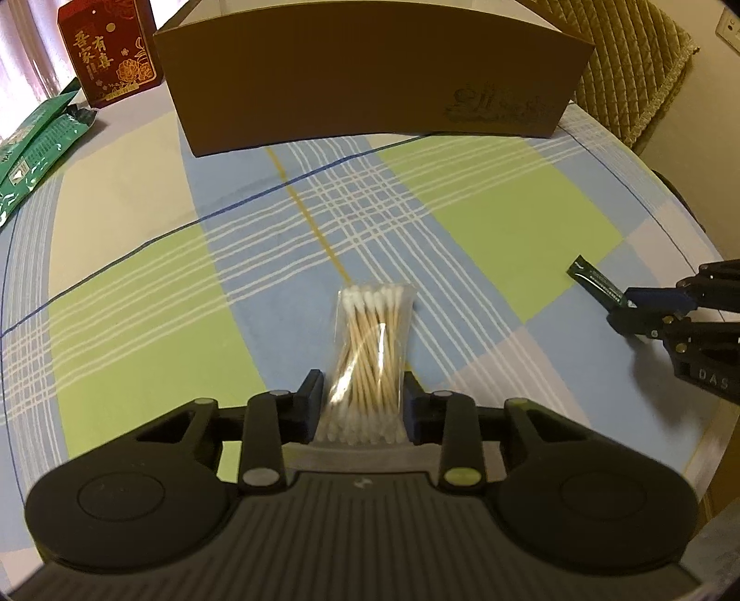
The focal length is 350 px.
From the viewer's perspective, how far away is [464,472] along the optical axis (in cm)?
6.2

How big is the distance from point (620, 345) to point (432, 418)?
0.579ft

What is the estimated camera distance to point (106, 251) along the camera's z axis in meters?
0.21

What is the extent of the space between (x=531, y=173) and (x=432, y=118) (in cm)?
9.7

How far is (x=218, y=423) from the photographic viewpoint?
0.09m

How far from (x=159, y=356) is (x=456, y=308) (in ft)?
0.58

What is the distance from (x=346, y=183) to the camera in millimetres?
240

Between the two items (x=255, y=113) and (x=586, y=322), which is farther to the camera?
(x=255, y=113)

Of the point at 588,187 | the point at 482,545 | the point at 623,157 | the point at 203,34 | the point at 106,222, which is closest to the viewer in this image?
the point at 482,545

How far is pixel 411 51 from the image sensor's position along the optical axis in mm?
197

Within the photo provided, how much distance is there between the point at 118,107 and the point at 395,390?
44.5cm

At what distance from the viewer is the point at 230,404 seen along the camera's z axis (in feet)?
0.54

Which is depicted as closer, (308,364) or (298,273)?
(308,364)

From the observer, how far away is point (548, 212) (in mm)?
237

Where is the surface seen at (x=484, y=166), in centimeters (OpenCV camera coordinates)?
(10.1, -10.4, 25.7)

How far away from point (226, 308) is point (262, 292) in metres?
0.02

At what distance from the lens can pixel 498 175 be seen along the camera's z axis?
0.830 ft

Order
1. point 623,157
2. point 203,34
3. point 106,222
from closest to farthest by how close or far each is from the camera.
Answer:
1. point 203,34
2. point 106,222
3. point 623,157

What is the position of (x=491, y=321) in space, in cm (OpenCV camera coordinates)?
(7.6, 1.6, 19.2)

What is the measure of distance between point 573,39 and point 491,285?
0.718ft

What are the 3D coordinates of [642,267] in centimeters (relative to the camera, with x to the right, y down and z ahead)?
(23.3, -2.2, 21.6)

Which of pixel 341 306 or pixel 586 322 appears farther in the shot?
pixel 586 322

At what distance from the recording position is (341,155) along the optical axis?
0.25 m
